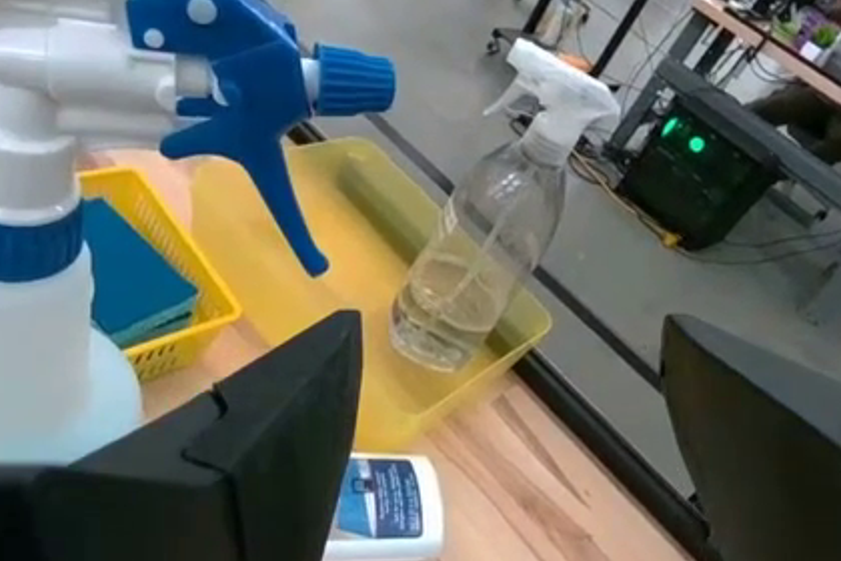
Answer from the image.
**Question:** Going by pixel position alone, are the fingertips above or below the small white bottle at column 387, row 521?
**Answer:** above

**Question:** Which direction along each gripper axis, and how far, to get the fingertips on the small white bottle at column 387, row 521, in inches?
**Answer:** 1.9 in to the left, 9.3 in down, 7.7 in forward

